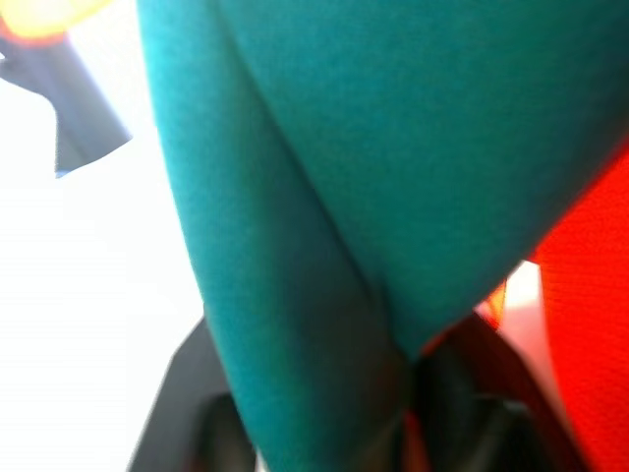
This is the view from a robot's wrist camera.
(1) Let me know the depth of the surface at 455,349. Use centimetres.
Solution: Roughly 6.2cm
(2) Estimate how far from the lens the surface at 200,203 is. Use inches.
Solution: Roughly 2.1in
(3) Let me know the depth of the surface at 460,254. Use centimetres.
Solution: Roughly 5.5cm
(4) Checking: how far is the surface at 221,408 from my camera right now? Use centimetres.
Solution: Roughly 5.5cm
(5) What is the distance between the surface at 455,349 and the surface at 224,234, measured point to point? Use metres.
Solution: Roughly 0.041m
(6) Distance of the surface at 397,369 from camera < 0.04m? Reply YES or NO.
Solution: NO
